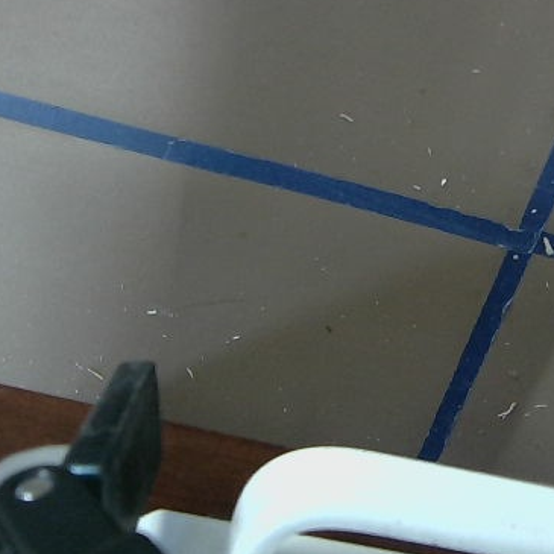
the white bar handle at (354, 487) distance from lens = 178 millimetres
finger alignment to the white bar handle at (354, 487) = 3 millimetres to the left, 38 millimetres down
